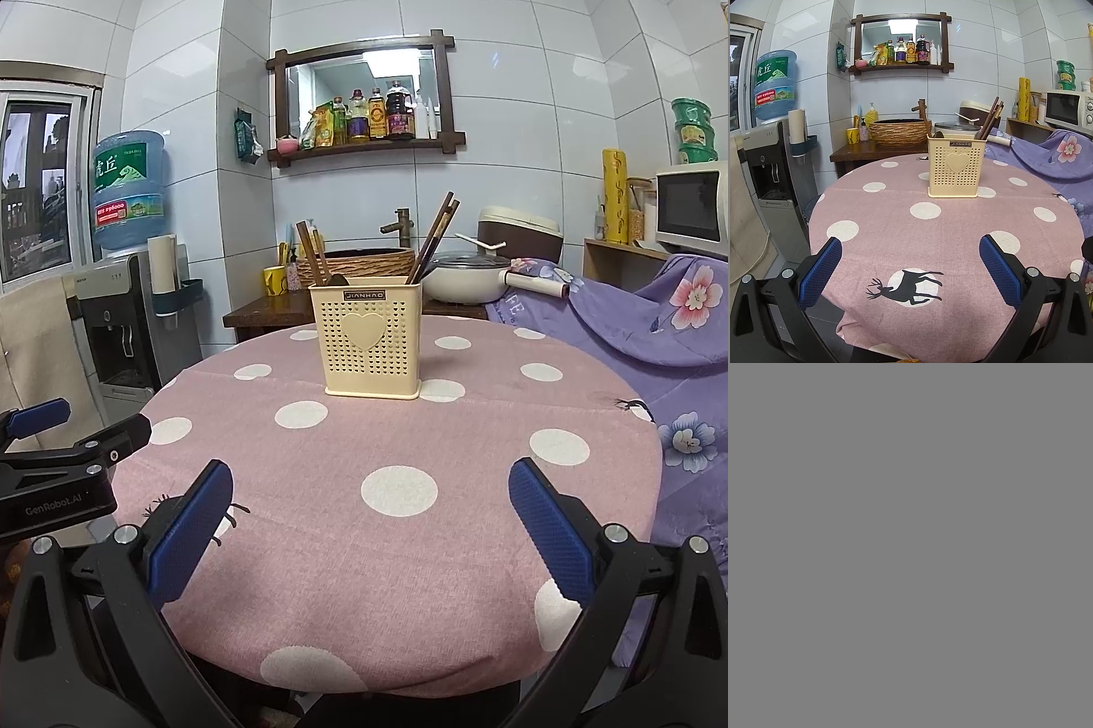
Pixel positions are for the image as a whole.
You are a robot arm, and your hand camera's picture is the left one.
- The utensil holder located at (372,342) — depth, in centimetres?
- The camera is 44.3 cm from the utensil holder located at (372,342).
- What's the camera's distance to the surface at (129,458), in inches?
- 13.8 in or so.
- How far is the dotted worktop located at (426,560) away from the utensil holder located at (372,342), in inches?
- Approximately 11.1 in.
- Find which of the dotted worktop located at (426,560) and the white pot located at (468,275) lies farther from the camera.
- The white pot is deeper.
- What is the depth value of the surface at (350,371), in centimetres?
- The surface at (350,371) sits about 47.2 cm away.
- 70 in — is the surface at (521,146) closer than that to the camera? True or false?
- true
